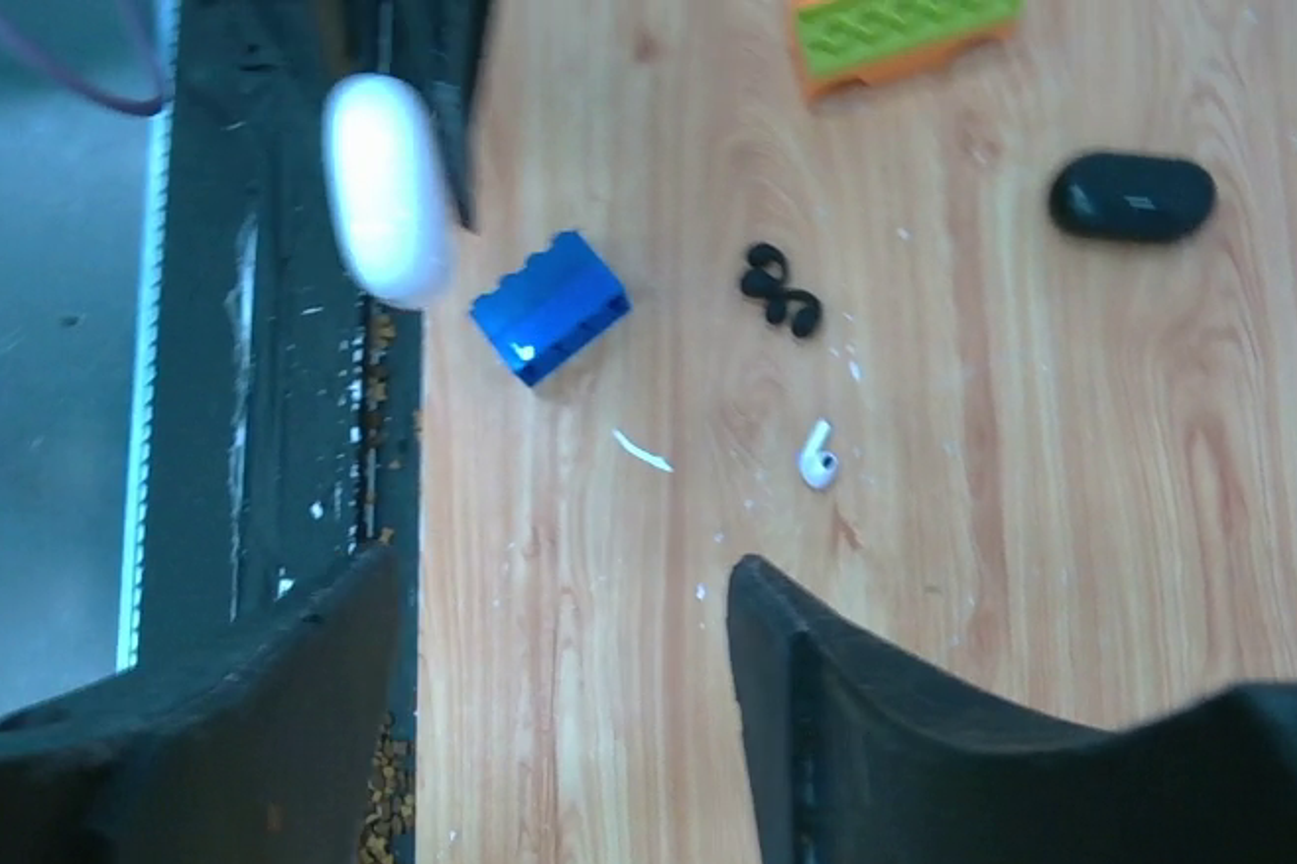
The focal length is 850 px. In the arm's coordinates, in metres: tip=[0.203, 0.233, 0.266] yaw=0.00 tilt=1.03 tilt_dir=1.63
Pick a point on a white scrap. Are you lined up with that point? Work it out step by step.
White scrap: at (642, 453)
Going straight down, the gripper lands at: (646, 584)
Offset right in the picture: about -0.001 m
Offset up in the picture: about 0.062 m
Picture right, in the arm's axes = (cos(yaw), sin(yaw)) = (cos(0.00), sin(0.00)) = (1.000, 0.000)
Picture up, in the arm's axes = (-sin(yaw), cos(yaw)) = (0.000, 1.000)
Move = offset right * picture right + offset up * picture up = -0.001 * (1.000, 0.000) + 0.062 * (0.000, 1.000) = (-0.001, 0.062) m
Target = tip + move = (0.203, 0.233) + (-0.001, 0.062) = (0.202, 0.295) m
Distance to move = sqrt((-0.001)^2 + 0.062^2) = 0.062 m
Lined up (within 0.02 m)? 0.062 >= 0.02, so no
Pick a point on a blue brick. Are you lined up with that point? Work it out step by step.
Blue brick: at (550, 308)
Going straight down, the gripper lands at: (646, 584)
Offset right in the picture: about -0.040 m
Offset up in the picture: about 0.126 m
Picture right, in the arm's axes = (cos(yaw), sin(yaw)) = (cos(0.00), sin(0.00)) = (1.000, 0.000)
Picture up, in the arm's axes = (-sin(yaw), cos(yaw)) = (0.000, 1.000)
Move = offset right * picture right + offset up * picture up = -0.040 * (1.000, 0.000) + 0.126 * (0.000, 1.000) = (-0.040, 0.126) m
Target = tip + move = (0.203, 0.233) + (-0.040, 0.126) = (0.163, 0.359) m
Distance to move = sqrt((-0.040)^2 + 0.126^2) = 0.132 m
Lined up (within 0.02 m)? 0.132 >= 0.02, so no
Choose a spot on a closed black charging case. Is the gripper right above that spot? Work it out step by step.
Closed black charging case: at (1132, 195)
Going straight down, the gripper lands at: (646, 584)
Offset right in the picture: about 0.215 m
Offset up in the picture: about 0.164 m
Picture right, in the arm's axes = (cos(yaw), sin(yaw)) = (cos(0.00), sin(0.00)) = (1.000, 0.000)
Picture up, in the arm's axes = (-sin(yaw), cos(yaw)) = (0.000, 1.000)
Move = offset right * picture right + offset up * picture up = 0.215 * (1.000, 0.000) + 0.164 * (0.000, 1.000) = (0.215, 0.164) m
Target = tip + move = (0.203, 0.233) + (0.215, 0.164) = (0.418, 0.397) m
Distance to move = sqrt(0.215^2 + 0.164^2) = 0.270 m
Lined up (within 0.02 m)? 0.270 >= 0.02, so no
